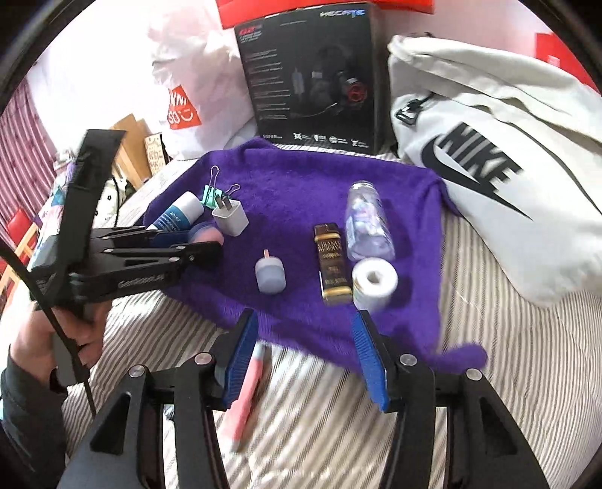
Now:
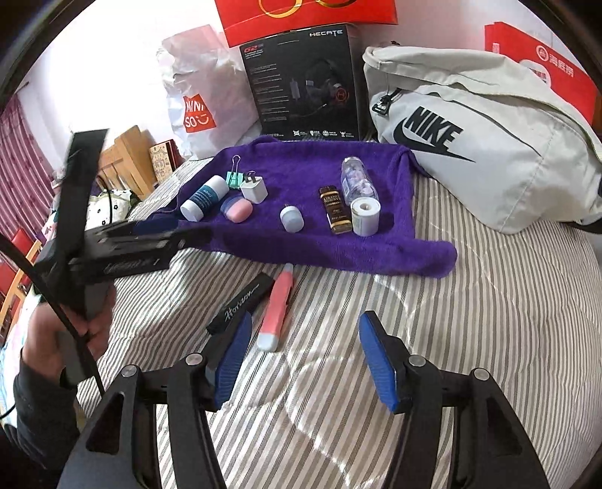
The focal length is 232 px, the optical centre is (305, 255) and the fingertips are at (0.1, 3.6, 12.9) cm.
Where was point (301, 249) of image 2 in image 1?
[278, 326]
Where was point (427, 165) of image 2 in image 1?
[461, 204]
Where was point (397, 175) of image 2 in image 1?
[423, 218]
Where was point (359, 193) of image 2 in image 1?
[368, 242]
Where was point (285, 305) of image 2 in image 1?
[250, 403]
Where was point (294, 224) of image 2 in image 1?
[272, 285]
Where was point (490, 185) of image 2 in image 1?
[543, 254]
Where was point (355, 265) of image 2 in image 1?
[349, 359]
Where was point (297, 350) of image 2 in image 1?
[260, 457]
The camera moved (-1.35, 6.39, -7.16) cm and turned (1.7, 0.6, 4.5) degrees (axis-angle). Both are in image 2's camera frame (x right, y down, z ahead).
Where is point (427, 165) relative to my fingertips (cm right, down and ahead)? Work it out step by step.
Match in image 1: (461, 204)
Lens distortion: too large to triangulate
Estimated depth ≈ 26.7 cm
Right of the camera ≈ 16.6 cm
Down from the camera ≈ -12.3 cm
From the fingertips = (right, down, depth) - fingertips = (16.6, -12.3, 26.7) - (0.1, 3.6, 12.9) = (16.5, -15.9, 13.8) cm
Between the fingers? no
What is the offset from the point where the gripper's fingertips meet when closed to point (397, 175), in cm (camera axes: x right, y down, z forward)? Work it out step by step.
Match in image 1: (423, 218)
Lens distortion: too large to triangulate
Estimated depth ≈ 26.8 cm
Right of the camera ≈ 11.8 cm
Down from the camera ≈ -10.3 cm
From the fingertips = (right, down, depth) - fingertips = (11.8, -10.3, 26.8) - (0.1, 3.6, 12.9) = (11.7, -13.9, 13.9) cm
Between the fingers? no
